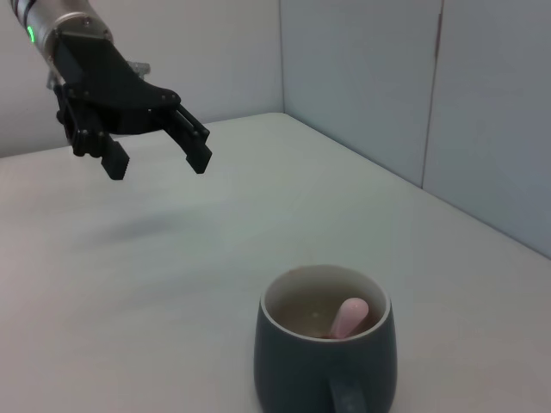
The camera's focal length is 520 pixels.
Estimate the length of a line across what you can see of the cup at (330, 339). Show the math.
Real size ≈ 8.8 cm
Edges: (255, 339), (395, 339)
Size in the image = 395 - 255 = 140 px
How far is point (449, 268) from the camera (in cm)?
49.8
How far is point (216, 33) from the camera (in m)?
0.866
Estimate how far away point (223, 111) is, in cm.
92.3
